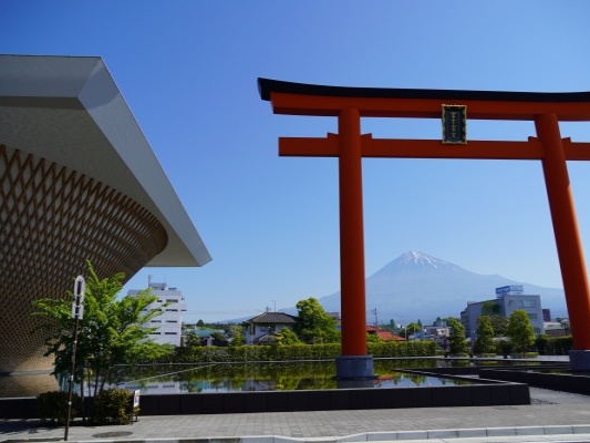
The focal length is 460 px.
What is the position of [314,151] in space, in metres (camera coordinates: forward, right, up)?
(20.47, 0.89, 3.11)

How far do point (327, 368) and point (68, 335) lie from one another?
2142 centimetres

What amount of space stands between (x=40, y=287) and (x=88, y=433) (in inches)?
615

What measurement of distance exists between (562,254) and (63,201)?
22798 mm

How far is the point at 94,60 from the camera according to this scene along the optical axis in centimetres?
1325

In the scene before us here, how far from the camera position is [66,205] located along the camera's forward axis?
21296mm

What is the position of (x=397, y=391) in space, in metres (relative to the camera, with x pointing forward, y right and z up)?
(13.57, 3.04, -5.01)

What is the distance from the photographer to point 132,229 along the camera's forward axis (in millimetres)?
27370

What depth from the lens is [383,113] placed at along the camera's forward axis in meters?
21.8

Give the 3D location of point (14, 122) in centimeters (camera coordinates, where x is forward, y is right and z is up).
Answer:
(1513, -898, 318)

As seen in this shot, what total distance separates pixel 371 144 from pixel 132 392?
46.9 ft

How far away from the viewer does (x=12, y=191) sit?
61.0 ft

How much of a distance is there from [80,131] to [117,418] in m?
9.27

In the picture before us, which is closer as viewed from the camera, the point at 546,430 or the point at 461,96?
the point at 546,430

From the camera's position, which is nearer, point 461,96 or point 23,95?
point 23,95

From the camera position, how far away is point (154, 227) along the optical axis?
97.2 feet

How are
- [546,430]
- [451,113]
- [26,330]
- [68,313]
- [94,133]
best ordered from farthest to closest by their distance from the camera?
[26,330]
[451,113]
[94,133]
[68,313]
[546,430]

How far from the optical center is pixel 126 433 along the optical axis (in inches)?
406

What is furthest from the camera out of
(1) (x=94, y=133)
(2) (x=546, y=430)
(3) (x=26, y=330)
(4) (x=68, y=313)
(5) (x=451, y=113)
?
(3) (x=26, y=330)

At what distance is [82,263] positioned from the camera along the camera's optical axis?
2531 cm

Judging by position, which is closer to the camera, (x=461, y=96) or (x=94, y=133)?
(x=94, y=133)

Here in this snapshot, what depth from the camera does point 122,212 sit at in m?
25.0

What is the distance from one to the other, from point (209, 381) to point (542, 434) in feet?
50.3
